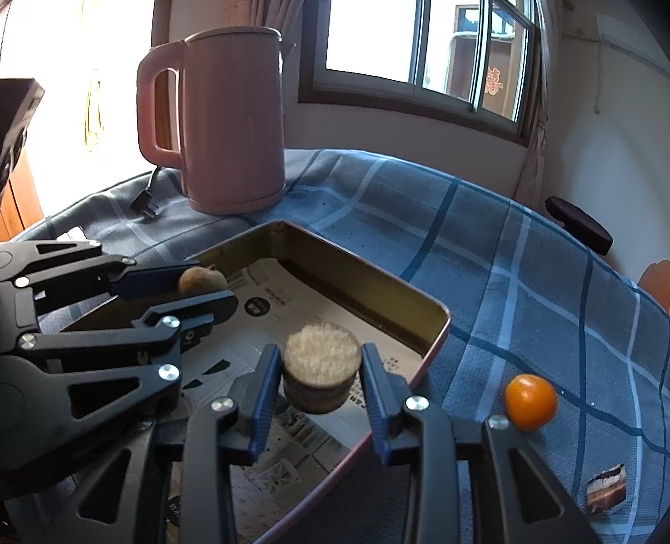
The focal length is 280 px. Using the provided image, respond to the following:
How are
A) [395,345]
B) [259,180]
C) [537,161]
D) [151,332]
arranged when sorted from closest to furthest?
[151,332], [395,345], [259,180], [537,161]

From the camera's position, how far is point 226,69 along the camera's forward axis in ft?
0.717

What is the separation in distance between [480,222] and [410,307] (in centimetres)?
18.9

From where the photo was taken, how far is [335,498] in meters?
0.100

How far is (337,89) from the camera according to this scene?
38.05 inches

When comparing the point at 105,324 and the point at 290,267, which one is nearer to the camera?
the point at 105,324

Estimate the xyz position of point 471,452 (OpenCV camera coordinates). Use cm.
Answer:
(4.1, 5.2, 6.1)

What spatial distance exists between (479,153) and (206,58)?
176.8 cm

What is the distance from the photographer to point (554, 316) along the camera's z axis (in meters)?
0.215

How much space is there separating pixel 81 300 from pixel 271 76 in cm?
28.8

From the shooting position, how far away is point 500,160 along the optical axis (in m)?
1.627

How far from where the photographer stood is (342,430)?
0.425ft

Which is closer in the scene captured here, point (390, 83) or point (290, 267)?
point (290, 267)

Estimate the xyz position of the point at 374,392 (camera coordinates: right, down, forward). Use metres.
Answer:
(0.014, 0.040, 0.086)

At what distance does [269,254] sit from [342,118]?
1.034 meters

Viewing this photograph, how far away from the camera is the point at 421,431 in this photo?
6.6 centimetres

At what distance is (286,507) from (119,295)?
130 mm

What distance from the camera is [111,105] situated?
0.607 m

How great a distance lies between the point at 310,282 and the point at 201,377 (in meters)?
0.112

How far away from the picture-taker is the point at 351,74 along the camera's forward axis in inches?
38.44

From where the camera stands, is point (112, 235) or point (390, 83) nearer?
point (112, 235)

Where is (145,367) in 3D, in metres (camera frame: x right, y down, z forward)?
(-0.062, 0.031, 0.071)

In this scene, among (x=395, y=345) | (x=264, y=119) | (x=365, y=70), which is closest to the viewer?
(x=395, y=345)
